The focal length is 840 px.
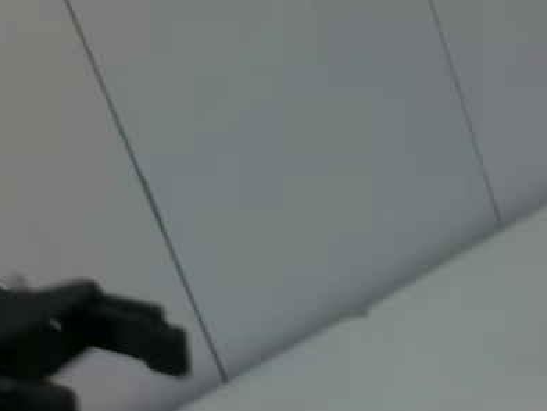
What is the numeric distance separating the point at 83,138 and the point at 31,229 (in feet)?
0.317

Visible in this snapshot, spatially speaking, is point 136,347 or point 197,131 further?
point 197,131

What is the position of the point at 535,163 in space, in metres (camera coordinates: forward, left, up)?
(1.020, -0.318, 0.051)

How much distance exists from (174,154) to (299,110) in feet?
0.474

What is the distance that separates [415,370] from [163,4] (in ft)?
1.366

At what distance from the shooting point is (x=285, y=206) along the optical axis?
87.8 cm

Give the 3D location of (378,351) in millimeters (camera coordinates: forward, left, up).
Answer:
(783, -98, -137)

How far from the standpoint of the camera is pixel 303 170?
34.84 inches

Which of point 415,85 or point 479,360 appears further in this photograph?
point 415,85

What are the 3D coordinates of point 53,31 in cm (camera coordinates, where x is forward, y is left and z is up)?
(77.5, 19.9, 15.8)

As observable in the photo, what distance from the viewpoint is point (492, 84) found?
38.72 inches

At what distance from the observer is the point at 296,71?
87.5cm

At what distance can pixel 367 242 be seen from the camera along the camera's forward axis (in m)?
0.925

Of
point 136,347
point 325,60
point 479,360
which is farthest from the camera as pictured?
point 325,60

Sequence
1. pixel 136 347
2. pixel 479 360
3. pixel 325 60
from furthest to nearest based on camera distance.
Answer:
pixel 325 60
pixel 479 360
pixel 136 347

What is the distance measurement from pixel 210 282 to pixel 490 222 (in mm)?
359

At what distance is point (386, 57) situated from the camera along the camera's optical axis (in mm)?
921

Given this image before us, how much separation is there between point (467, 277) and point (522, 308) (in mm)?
126

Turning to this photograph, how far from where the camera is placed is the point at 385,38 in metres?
0.920

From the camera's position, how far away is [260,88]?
33.84 inches

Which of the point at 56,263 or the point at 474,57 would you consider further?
the point at 474,57

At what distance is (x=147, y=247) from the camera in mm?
817

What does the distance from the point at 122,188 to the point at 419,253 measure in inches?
13.87
